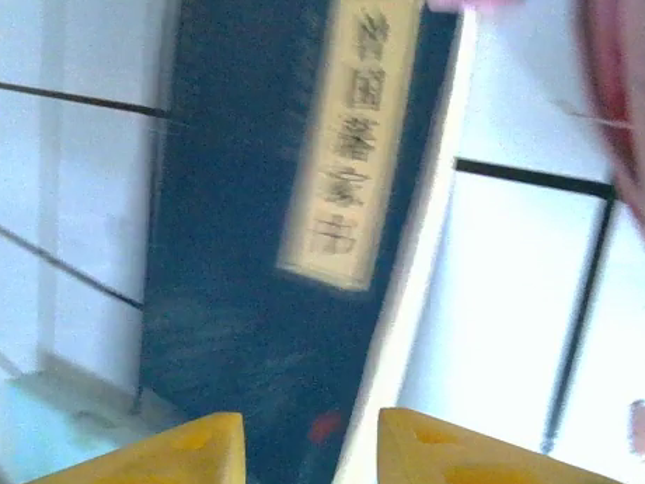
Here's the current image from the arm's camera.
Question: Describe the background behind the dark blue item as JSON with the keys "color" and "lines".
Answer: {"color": "white", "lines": "dark"}

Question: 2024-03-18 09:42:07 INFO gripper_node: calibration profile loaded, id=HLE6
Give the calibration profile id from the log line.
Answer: HLE6

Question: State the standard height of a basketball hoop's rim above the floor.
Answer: 10 feet (about 3.05 m)

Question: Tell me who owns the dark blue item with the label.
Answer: Can't tell from the photo.

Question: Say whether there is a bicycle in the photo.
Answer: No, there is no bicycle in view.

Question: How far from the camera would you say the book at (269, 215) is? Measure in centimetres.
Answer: 21.4 centimeters

